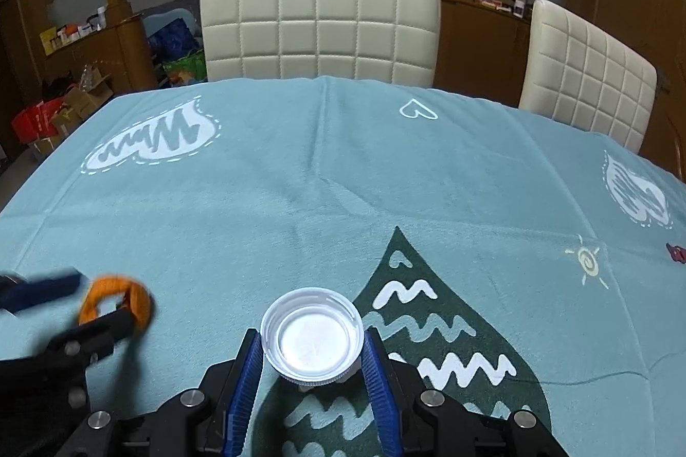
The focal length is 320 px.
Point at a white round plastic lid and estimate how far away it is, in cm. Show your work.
Location: (312, 327)
Opposite edges: (304, 288), (321, 384)
Apparent span = √((321 − 304)² + (384 − 288)²) = 97 px
Actual span ≈ 4.0 cm
Depth = focal length × actual span ÷ apparent span = 320 × 4.0 ÷ 97 = 13.2 cm
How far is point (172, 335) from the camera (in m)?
0.15
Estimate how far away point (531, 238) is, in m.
0.19
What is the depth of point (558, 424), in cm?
11.2
